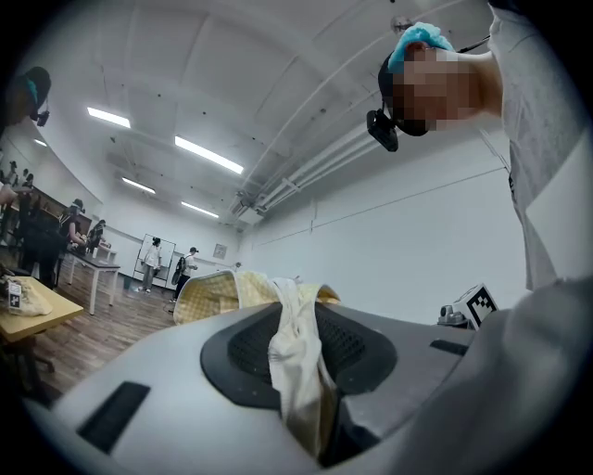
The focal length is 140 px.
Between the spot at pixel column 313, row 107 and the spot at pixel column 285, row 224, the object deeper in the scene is the spot at pixel column 285, row 224.
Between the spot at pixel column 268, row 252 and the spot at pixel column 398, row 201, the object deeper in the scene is the spot at pixel column 268, row 252.
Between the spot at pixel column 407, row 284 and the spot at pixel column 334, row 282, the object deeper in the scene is the spot at pixel column 334, row 282.
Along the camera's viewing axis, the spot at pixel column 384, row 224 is one hundred thirty-one centimetres out.
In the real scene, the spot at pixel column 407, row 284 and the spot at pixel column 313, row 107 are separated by two hundred seventy centimetres, point to point.
